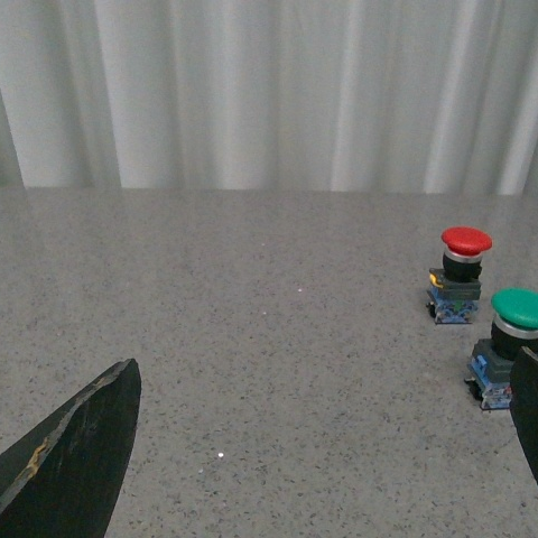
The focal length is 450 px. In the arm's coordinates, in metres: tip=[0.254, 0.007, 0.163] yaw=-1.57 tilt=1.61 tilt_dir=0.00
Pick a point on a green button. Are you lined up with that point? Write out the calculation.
Green button: pixel (521, 307)
Spot straight below the gripper: below the image
Offset right in the image ≈ 0.142 m
Offset up in the image ≈ 0.148 m
Image right, in the arm's axes = (cos(yaw), sin(yaw)) = (cos(-1.57), sin(-1.57)) = (0.001, -1.000)
Image up, in the arm's axes = (-sin(yaw), cos(yaw)) = (1.000, 0.001)
Move = offset right × image right + offset up × image up = 0.142 × (0.001, -1.000) + 0.148 × (1.000, 0.001) = (0.148, -0.142) m
Target = tip + move = (0.254, 0.007) + (0.148, -0.142) = (0.402, -0.135) m
Length of the move = √(0.148² + (-0.142)²) = 0.205 m
Lined up (within 0.02 m)? 0.205 ≥ 0.02, so no
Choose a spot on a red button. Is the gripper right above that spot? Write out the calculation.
Red button: pixel (467, 241)
Spot straight below the gripper: below the image
Offset right in the image ≈ 0.143 m
Offset up in the image ≈ 0.238 m
Image right, in the arm's axes = (cos(yaw), sin(yaw)) = (cos(-1.57), sin(-1.57)) = (0.001, -1.000)
Image up, in the arm's axes = (-sin(yaw), cos(yaw)) = (1.000, 0.001)
Move = offset right × image right + offset up × image up = 0.143 × (0.001, -1.000) + 0.238 × (1.000, 0.001) = (0.238, -0.143) m
Target = tip + move = (0.254, 0.007) + (0.238, -0.143) = (0.492, -0.136) m
Length of the move = √(0.238² + (-0.143)²) = 0.278 m
Lined up (within 0.02 m)? 0.278 ≥ 0.02, so no
